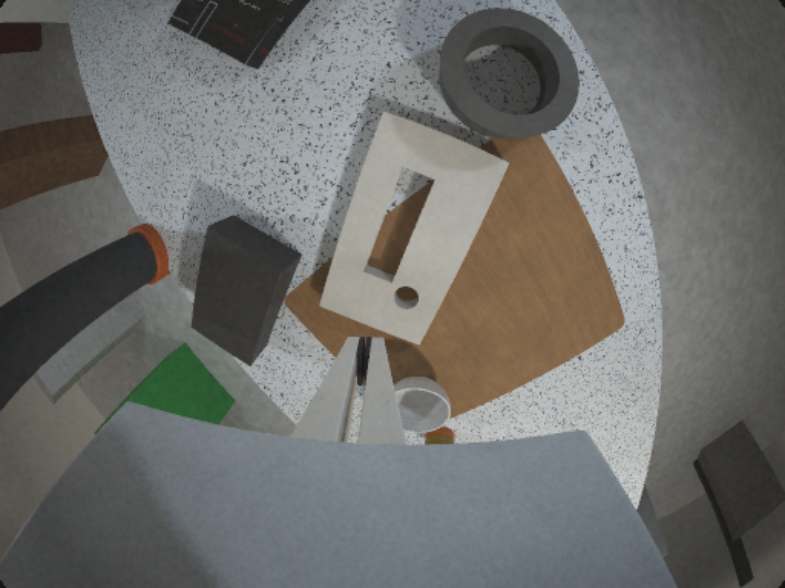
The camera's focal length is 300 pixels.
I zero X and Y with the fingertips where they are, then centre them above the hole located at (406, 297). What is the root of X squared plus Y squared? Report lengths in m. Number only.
0.056
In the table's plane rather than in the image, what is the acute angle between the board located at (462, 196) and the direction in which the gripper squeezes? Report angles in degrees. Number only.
71
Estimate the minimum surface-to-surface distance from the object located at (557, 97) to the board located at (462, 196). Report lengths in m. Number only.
0.014
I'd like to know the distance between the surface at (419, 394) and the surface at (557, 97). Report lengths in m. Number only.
0.360
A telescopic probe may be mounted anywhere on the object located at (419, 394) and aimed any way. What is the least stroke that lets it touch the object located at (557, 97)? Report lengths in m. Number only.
0.261
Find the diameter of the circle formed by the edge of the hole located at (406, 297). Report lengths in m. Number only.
0.025
